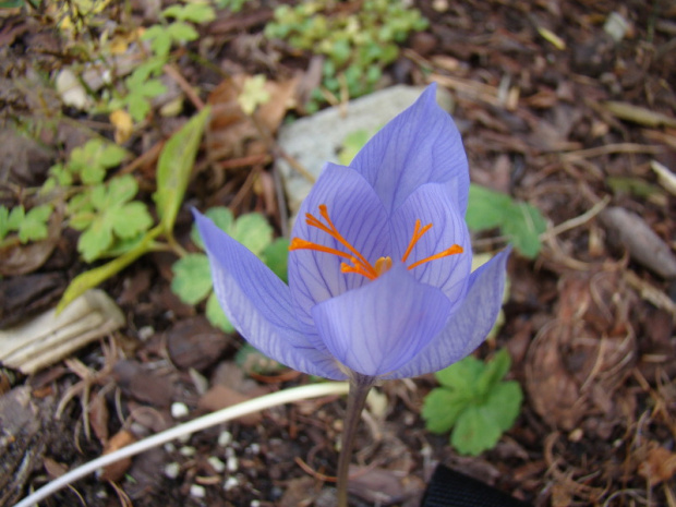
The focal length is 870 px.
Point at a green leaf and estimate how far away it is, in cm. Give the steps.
Pixel: (178, 168)
Edge pixels: (165, 231), (205, 107)
Size in the image = sqrt((205 - 165)^2 + (231 - 107)^2) = 130 px
Physical size: about 3.8 cm
Depth = focal length * physical size / size in the image = 870 * 3.8 / 130 = 25.4 cm
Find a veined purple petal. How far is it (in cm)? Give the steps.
Pixel: (350, 225)
Edge pixels: (304, 327), (359, 174)
Size in the image = sqrt((359 - 304)^2 + (327 - 174)^2) = 163 px
Physical size: about 3.0 cm
Depth = focal length * physical size / size in the image = 870 * 3.0 / 163 = 16.0 cm
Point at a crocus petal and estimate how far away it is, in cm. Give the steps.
Pixel: (260, 303)
Edge pixels: (194, 214), (329, 377)
Size in the image = sqrt((329 - 194)^2 + (377 - 214)^2) = 212 px
Physical size: about 3.6 cm
Depth = focal length * physical size / size in the image = 870 * 3.6 / 212 = 14.8 cm
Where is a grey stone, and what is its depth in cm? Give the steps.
Pixel: (335, 129)
Edge pixels: (280, 170), (439, 87)
Size in the image = sqrt((439 - 280)^2 + (170 - 87)^2) = 179 px
Physical size: about 6.3 cm
Depth = focal length * physical size / size in the image = 870 * 6.3 / 179 = 30.6 cm
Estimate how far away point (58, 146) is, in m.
0.260
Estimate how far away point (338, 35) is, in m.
0.336
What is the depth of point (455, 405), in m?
0.234
